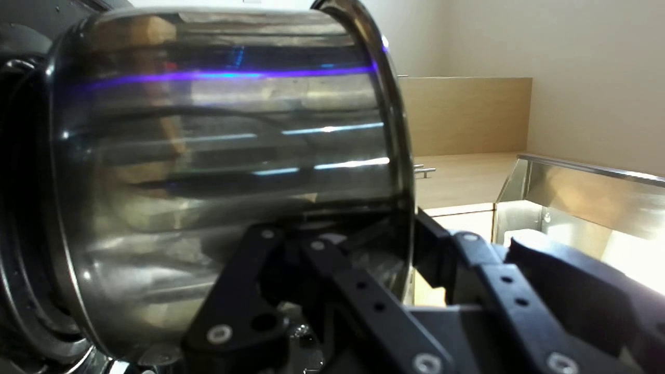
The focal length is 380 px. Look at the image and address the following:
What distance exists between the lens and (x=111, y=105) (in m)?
0.123

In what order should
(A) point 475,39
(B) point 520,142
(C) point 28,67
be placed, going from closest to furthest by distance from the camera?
(C) point 28,67 → (B) point 520,142 → (A) point 475,39

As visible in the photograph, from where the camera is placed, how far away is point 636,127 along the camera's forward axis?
1.333 m

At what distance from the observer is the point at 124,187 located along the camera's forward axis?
0.401 ft

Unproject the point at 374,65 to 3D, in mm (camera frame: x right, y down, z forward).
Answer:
(15, -46, 144)

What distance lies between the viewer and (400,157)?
14.1 centimetres

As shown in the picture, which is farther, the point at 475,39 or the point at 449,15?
the point at 449,15

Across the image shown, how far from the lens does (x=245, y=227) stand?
131 millimetres

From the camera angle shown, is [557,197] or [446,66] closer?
[557,197]

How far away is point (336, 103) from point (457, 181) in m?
1.195

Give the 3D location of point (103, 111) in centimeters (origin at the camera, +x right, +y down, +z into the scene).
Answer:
(-7.5, -2.4, 12.3)

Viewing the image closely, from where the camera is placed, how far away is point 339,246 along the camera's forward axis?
12.2cm

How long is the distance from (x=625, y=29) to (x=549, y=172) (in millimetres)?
865

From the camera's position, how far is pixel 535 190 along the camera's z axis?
0.982 meters

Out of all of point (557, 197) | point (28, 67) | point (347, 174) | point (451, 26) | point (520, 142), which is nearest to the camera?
point (347, 174)

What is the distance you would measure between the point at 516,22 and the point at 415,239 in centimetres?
211.2

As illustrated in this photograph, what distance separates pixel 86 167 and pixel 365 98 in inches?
3.78

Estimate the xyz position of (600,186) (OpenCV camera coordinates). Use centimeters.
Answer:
(54.0, -0.3, 77.7)

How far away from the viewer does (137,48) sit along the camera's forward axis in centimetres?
13.0

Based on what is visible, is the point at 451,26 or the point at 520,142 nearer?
the point at 520,142

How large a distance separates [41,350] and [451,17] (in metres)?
2.711

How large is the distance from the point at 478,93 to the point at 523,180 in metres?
0.973

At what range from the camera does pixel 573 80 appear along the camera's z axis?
1.580 meters
